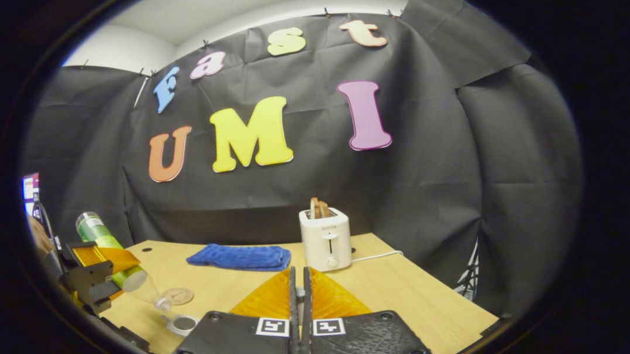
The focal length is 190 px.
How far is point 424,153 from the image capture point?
1.936ft

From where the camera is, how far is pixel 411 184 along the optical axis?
610 millimetres

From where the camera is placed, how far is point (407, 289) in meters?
0.289

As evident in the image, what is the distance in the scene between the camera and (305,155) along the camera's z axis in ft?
2.180

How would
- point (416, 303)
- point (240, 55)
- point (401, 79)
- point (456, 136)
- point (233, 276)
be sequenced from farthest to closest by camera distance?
1. point (240, 55)
2. point (401, 79)
3. point (456, 136)
4. point (233, 276)
5. point (416, 303)

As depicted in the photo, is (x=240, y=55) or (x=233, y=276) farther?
(x=240, y=55)

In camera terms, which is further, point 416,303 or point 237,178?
point 237,178

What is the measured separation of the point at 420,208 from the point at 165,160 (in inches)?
44.74

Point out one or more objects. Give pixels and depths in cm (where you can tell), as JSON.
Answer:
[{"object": "toaster", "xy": [326, 239], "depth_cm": 42.9}, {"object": "bottle", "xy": [131, 280]}]

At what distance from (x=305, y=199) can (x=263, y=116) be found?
0.403m

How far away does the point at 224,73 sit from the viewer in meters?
0.748

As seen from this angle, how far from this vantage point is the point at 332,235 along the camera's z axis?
425 mm

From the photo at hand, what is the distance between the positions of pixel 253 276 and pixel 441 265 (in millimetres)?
674

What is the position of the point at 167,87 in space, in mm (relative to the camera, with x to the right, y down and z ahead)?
(-900, -664, 772)

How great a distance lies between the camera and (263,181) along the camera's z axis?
67.2 cm

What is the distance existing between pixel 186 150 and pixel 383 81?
906 mm

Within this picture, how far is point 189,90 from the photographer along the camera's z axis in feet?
2.472

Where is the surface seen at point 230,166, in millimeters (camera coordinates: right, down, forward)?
(-333, -51, 688)
